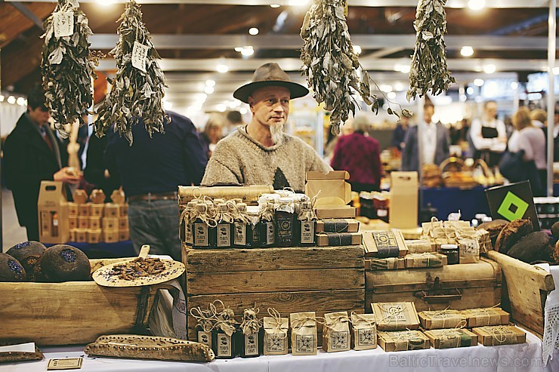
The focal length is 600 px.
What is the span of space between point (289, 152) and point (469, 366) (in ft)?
5.10

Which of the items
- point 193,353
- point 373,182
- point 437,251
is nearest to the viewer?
point 193,353

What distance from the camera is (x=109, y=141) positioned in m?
4.34

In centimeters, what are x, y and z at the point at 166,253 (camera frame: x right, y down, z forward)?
(-82, 49, 435)

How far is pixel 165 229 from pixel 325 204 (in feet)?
6.22

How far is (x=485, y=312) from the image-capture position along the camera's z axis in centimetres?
251

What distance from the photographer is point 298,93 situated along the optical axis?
11.6 feet

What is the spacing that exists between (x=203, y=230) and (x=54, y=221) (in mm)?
3174

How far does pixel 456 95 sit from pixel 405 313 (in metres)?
16.6

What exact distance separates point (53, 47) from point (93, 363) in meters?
1.20

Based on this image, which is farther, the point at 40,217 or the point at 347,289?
the point at 40,217

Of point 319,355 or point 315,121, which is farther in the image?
point 315,121

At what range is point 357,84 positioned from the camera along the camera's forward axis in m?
2.41

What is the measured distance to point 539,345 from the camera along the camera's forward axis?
93.3 inches

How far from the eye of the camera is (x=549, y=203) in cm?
367

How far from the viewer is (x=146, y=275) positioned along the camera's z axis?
2369 millimetres

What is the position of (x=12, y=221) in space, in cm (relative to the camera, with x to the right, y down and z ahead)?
(-302, 40, 679)

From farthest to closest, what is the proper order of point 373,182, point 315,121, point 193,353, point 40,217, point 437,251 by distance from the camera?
point 315,121
point 373,182
point 40,217
point 437,251
point 193,353

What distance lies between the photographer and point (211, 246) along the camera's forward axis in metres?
2.32

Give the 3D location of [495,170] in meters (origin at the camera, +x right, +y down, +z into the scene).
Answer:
(3.06, -0.22, 8.48)

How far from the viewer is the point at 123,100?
2365 mm

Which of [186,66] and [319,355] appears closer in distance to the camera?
[319,355]

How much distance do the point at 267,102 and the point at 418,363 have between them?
1665 millimetres
